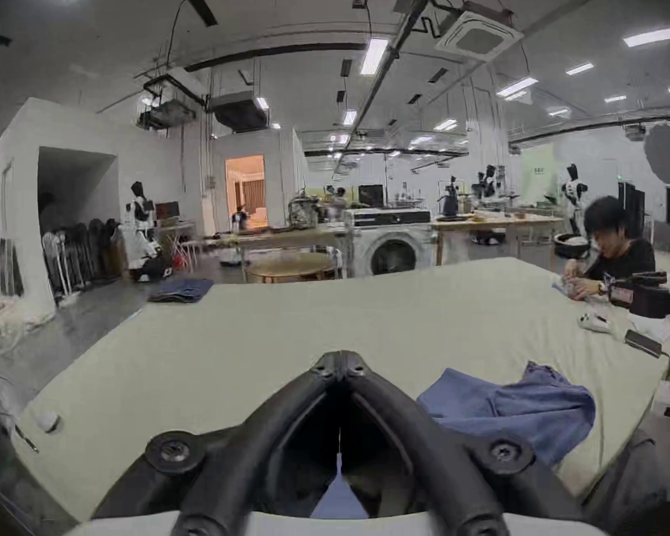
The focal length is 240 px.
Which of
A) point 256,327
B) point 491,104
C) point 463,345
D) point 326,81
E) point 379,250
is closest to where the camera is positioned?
point 463,345

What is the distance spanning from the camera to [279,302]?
3.069 feet

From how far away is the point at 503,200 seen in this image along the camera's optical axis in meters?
3.653

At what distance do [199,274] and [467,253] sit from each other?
4544 mm

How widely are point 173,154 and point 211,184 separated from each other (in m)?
1.380

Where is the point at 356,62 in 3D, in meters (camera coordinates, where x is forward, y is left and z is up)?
(5.342, -0.632, 6.122)

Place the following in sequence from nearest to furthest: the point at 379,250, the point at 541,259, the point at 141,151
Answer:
the point at 379,250
the point at 541,259
the point at 141,151

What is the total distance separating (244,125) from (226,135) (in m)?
0.746

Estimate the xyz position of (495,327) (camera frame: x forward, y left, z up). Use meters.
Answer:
(0.614, -0.491, -0.193)

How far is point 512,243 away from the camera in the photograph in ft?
12.928

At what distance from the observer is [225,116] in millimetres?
4457

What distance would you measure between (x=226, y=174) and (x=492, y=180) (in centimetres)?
648.3

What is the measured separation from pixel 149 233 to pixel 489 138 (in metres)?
8.322

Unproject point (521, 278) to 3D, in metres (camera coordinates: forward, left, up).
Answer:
(0.918, -0.894, -0.068)

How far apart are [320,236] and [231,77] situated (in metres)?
7.408

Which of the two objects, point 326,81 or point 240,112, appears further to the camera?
point 326,81

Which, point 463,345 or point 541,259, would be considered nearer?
point 463,345

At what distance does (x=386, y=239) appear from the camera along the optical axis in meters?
1.649

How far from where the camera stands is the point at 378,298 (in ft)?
3.047

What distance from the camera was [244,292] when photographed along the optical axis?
104.1cm

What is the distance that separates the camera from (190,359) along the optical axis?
544mm

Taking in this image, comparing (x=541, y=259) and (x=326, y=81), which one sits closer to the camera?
(x=541, y=259)

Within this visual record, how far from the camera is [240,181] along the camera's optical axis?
616.2 cm
